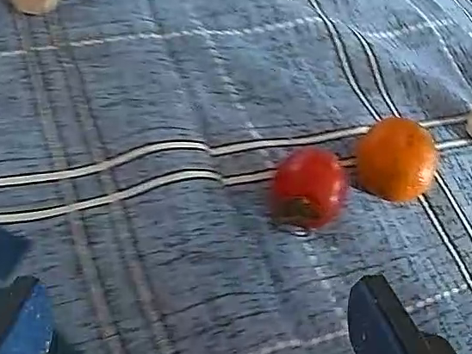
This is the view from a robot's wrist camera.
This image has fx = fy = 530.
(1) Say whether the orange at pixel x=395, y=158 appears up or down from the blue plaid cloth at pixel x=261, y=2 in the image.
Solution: down
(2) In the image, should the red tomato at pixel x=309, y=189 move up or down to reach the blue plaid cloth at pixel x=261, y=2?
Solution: up
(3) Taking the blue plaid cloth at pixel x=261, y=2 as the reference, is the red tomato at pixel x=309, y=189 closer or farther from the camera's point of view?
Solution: closer
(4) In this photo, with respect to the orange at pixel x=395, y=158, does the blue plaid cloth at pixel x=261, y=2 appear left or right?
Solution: left
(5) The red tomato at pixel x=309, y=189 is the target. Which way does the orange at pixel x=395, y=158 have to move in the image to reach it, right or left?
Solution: left
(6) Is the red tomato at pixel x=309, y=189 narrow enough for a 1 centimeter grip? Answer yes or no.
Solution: no
